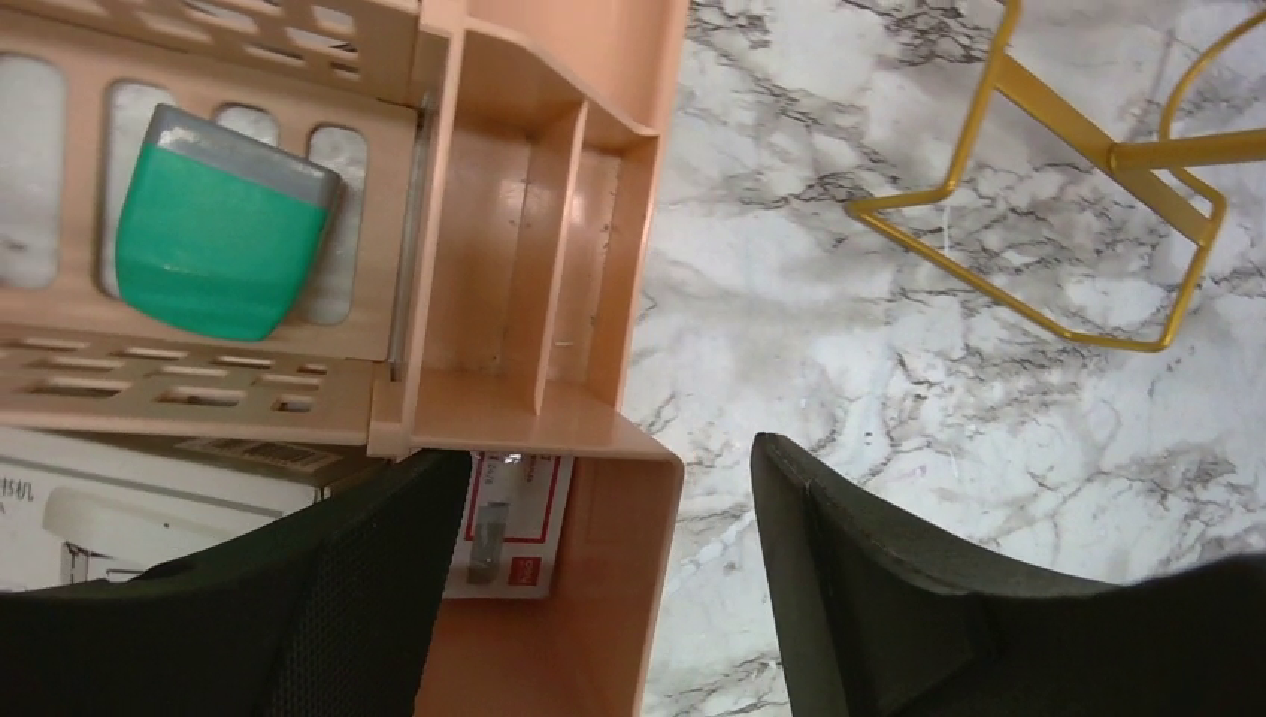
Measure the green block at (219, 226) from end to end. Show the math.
Physical size ≈ 5.3 cm
Opposite edges: (179, 327), (255, 138)
Size in pixels = √((255 - 179)² + (327 - 138)²) = 204 px
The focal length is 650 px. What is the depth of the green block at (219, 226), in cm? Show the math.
Depth = focal length × physical size / size in pixels = 650 × 5.3 / 204 = 16.9 cm
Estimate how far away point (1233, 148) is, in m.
0.21
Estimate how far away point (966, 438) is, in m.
0.31
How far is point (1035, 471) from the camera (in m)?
0.33
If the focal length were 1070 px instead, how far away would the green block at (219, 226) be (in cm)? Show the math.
Depth = focal length × physical size / size in pixels = 1070 × 5.3 / 204 = 27.8 cm
